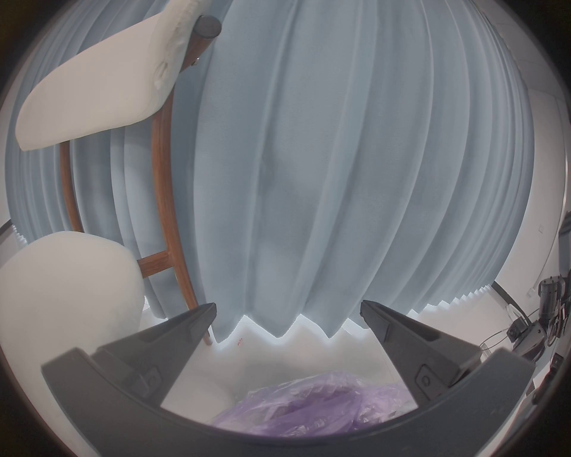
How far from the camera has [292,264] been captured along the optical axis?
33.6cm

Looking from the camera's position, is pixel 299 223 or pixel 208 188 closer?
pixel 208 188

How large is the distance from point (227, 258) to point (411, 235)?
19.46 inches

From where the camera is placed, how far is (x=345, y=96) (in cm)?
18.6

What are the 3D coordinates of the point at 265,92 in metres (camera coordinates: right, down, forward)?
(-0.037, -0.249, 0.225)

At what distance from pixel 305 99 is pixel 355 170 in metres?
0.20

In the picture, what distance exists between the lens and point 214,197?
234 mm

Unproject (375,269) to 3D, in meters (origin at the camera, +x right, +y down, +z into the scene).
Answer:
(0.222, 0.100, 0.340)

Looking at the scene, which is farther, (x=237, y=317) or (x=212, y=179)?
(x=237, y=317)

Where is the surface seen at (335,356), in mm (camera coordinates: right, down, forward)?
(181, 460, 440)

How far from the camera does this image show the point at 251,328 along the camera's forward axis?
49.9cm

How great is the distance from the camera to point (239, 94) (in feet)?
0.60

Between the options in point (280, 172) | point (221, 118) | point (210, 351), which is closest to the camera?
point (221, 118)

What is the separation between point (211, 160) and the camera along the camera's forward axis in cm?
20.0

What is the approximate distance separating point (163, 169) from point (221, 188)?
3.77 inches

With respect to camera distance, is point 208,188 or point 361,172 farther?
point 361,172

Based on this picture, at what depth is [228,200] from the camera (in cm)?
26.4

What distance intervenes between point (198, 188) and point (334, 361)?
25.26 inches

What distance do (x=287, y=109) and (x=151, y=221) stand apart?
0.35 meters

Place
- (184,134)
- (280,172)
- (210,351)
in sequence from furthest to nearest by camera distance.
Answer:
(210,351) → (280,172) → (184,134)

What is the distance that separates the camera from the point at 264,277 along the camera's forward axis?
398 millimetres

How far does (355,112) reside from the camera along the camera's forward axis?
262 mm

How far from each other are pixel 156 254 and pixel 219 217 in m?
0.13
